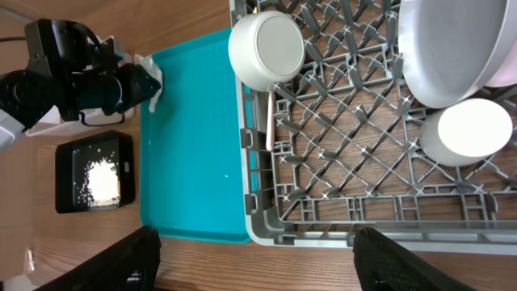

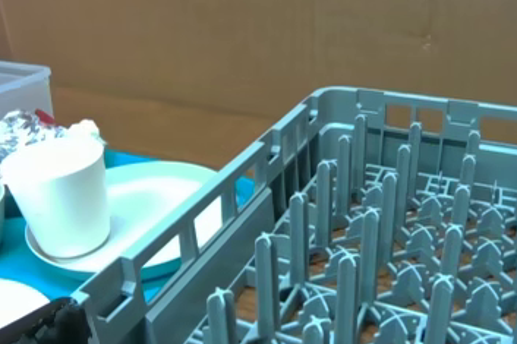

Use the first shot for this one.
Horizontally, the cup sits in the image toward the right.
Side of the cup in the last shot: left.
